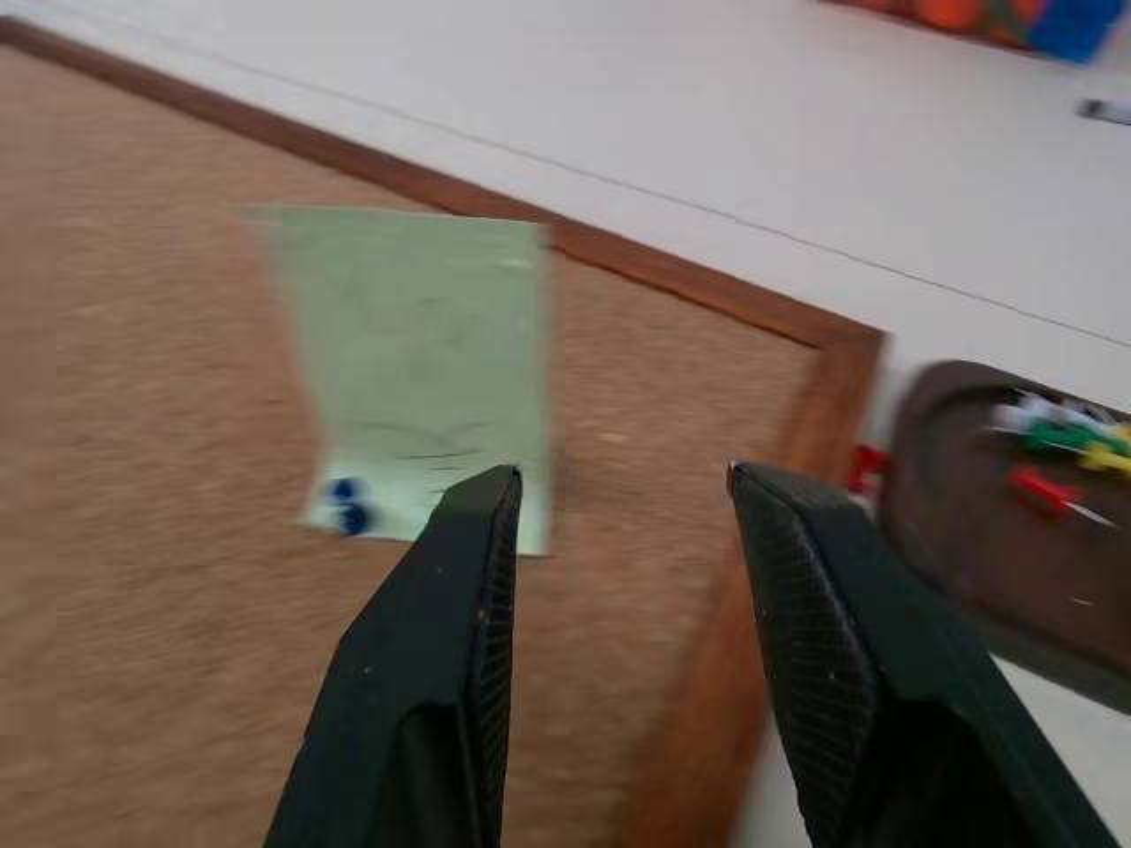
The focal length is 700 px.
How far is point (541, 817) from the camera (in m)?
0.112
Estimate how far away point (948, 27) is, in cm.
43.9
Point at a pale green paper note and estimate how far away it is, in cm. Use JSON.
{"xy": [417, 318], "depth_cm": 13.0}
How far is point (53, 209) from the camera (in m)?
0.213
